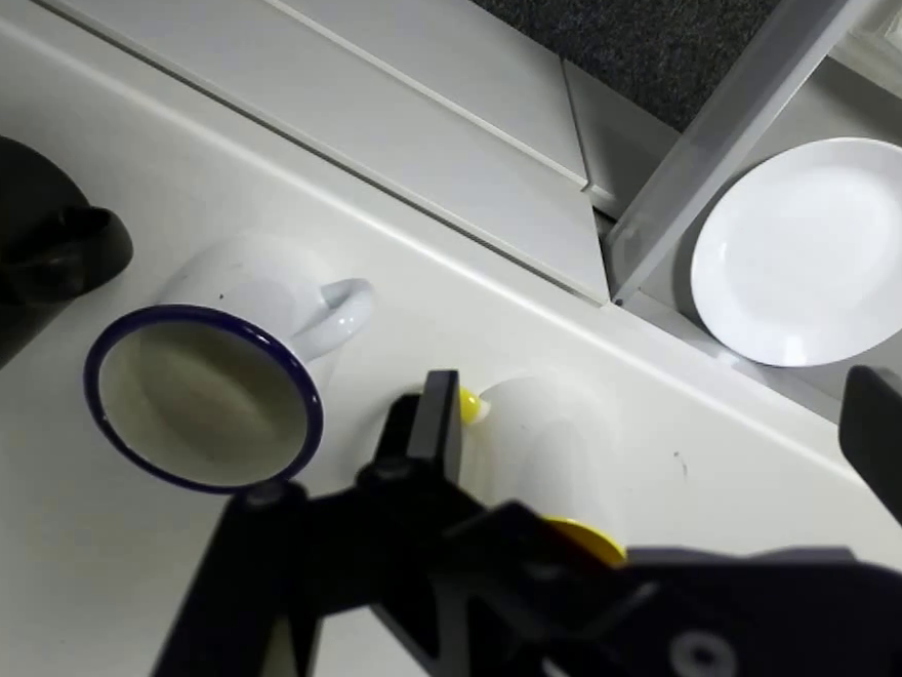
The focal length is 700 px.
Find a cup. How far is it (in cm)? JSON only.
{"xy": [210, 365], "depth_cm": 34.7}
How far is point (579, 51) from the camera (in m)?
1.131
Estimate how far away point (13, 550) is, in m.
0.436
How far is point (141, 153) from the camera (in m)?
0.306
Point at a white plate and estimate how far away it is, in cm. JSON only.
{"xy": [825, 244], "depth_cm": 53.1}
